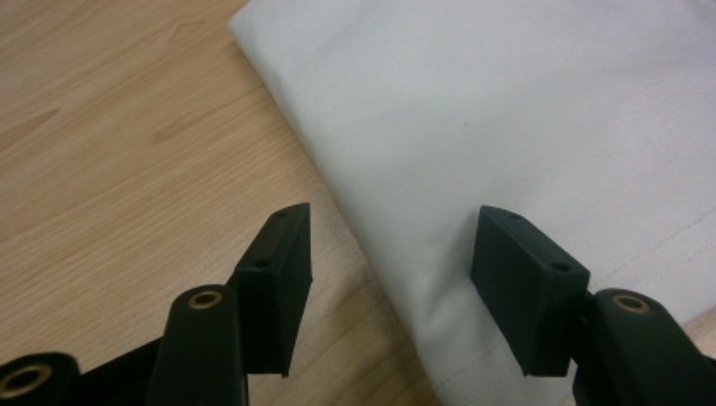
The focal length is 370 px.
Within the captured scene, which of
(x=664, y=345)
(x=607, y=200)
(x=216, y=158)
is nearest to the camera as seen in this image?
(x=664, y=345)

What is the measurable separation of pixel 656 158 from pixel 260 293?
10.0cm

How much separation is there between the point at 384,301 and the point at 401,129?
0.054 metres

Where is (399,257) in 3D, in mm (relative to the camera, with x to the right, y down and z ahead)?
(11, 14, 95)

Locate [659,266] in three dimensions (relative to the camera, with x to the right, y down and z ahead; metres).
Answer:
(0.069, 0.014, 0.083)

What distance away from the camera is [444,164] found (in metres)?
0.101

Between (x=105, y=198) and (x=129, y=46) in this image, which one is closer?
(x=105, y=198)

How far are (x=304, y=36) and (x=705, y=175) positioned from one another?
132 mm

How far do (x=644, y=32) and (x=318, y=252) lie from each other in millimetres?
132

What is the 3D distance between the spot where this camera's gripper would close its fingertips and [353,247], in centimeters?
1.9

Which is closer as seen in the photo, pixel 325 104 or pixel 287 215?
pixel 287 215

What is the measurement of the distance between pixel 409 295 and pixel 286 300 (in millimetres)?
33

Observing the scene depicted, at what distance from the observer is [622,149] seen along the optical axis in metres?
0.093

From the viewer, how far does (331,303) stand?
0.120 metres

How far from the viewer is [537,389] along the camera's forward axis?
0.268 ft

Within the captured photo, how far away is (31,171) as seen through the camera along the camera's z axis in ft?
0.543

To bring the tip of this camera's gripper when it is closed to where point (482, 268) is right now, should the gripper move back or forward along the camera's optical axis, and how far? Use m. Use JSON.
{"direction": "back", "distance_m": 0.025}

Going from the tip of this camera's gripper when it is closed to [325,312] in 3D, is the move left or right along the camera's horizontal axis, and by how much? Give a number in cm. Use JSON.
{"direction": "left", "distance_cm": 2.0}

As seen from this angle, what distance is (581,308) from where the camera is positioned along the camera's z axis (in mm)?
66

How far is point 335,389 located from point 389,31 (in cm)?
11.9

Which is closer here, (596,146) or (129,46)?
(596,146)

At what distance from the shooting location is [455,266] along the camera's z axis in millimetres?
93

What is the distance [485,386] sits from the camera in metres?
0.083

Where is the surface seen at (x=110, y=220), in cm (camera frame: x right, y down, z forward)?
(-10.0, 0.7, 14.7)

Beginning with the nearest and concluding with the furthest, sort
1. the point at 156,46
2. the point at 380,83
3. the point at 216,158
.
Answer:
1. the point at 380,83
2. the point at 216,158
3. the point at 156,46

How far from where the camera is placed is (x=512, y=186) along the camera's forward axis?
0.315 ft

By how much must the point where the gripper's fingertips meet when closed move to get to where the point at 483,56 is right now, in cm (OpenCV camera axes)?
(3.1, -5.5, 0.4)
